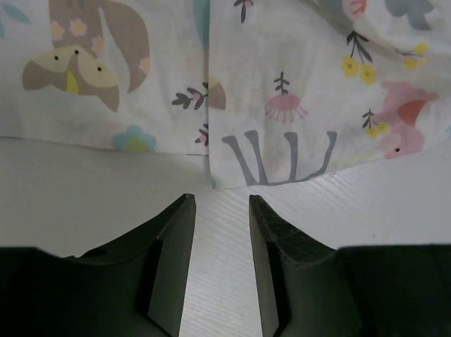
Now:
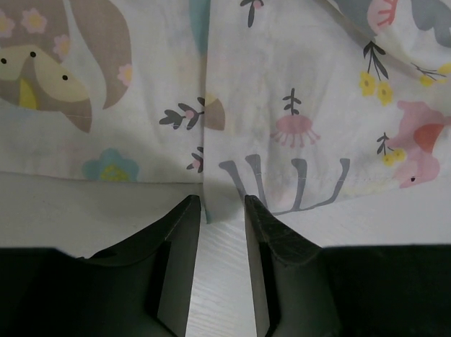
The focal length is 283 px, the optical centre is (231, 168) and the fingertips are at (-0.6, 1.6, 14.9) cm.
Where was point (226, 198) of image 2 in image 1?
[229, 168]
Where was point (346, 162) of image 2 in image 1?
[333, 135]
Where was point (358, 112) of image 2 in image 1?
[343, 91]
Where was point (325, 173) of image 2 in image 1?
[314, 145]
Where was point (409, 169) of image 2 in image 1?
[393, 141]
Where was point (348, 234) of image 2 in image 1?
[341, 204]
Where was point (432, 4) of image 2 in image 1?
out of view
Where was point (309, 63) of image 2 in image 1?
[295, 50]
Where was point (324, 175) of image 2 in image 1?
[314, 147]
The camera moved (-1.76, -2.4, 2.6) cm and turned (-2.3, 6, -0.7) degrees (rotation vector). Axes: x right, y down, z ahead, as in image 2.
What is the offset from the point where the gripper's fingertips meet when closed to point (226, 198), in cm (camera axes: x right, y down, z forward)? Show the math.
Match in image 1: (229, 168)
Lens distortion: small
Without the rotation = (229, 168) rotated by (2.3, -6, 0.7) degrees = (199, 156)
Shift in y = 156 − 198 = -42 px
Pixels from centre = 156 − 168 = -12 px
Depth = (focal length × move down − pixels from centre × move ahead) / shift = (283 × (-2.4) − (-12) × 2.6) / (-42) = (-679.2 − (-31.2)) / (-42) = -648 / (-42) = 15.4 cm
Right of the camera = (x − centre x) × depth / focal length = (226 − 231) × 15.4 / 283 = -0.3 cm
Down from the camera = (y − centre y) × depth / focal length = (198 − 168) × 15.4 / 283 = 1.6 cm
From the fingertips = (right, down, depth) − fingertips = (-0.3, 1.6, 15.4) − (-0.6, 1.6, 14.9) = (0.3, 0.0, 0.5) cm
Between the fingers? yes
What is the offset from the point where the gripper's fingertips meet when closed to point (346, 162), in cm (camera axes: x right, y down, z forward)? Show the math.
Match in image 1: (333, 135)
Lens distortion: small
Without the rotation = (333, 135) rotated by (2.3, -6, 0.7) degrees = (302, 126)
Shift in x = 302 − 346 = -44 px
Pixels from centre = 302 − 231 = 71 px
Depth = (focal length × move right − pixels from centre × move ahead) / shift = (283 × (-1.76) − 71 × 2.6) / (-44) = (-498.08 − 184.6) / (-44) = -682.68 / (-44) = 15.5 cm
Right of the camera = (x − centre x) × depth / focal length = (346 − 231) × 15.5 / 283 = 6.3 cm
Down from the camera = (y − centre y) × depth / focal length = (162 − 168) × 15.5 / 283 = -0.3 cm
From the fingertips = (right, down, depth) − fingertips = (6.3, -0.3, 15.5) − (-0.6, 1.6, 14.9) = (6.9, -1.9, 0.6) cm
Between the fingers? no
